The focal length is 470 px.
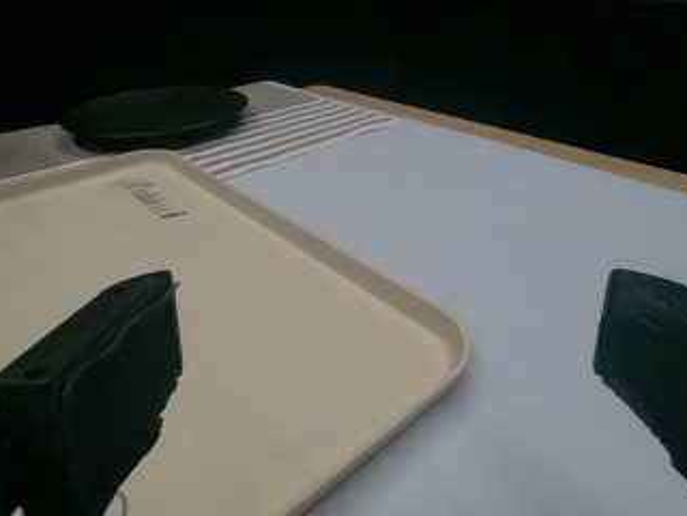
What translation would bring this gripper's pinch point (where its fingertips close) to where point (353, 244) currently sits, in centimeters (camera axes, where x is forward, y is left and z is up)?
(20.7, 0.3, 1.6)

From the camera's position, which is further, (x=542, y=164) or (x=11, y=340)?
(x=542, y=164)

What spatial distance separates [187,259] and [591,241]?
0.270 meters

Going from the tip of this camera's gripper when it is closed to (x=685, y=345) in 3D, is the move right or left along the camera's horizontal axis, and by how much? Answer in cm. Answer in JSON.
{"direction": "right", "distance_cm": 4.3}

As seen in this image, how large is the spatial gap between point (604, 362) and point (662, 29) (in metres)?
1.377

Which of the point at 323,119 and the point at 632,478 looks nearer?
the point at 632,478

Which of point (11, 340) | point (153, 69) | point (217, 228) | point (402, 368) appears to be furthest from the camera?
point (153, 69)

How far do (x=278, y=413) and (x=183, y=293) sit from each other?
4.19 inches

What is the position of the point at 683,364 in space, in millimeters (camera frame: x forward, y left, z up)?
(70, -52, -16)

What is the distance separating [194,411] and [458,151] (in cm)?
36.2

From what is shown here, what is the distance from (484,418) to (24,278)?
27.7cm

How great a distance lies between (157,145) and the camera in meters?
0.480

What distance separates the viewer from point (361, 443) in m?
0.174

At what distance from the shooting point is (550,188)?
389 mm

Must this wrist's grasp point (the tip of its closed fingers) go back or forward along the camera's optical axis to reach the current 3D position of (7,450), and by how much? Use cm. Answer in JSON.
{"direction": "back", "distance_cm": 5.7}

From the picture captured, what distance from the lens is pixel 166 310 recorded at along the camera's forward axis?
0.083 meters

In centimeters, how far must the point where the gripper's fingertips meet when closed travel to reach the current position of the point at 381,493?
9.8

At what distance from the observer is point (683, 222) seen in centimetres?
33.7

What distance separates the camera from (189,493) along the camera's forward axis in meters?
0.168

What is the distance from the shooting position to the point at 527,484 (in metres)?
0.172

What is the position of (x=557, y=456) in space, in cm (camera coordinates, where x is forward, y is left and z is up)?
(18.2, -8.4, -7.8)

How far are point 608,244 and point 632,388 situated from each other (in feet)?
0.875

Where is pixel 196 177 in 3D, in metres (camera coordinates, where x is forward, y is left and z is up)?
(0.401, 0.126, 0.069)

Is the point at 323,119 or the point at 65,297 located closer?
the point at 65,297

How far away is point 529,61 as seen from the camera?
1.237m

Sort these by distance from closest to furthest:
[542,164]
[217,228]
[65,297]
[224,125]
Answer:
[65,297], [217,228], [542,164], [224,125]

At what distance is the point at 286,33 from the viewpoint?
82.2 centimetres
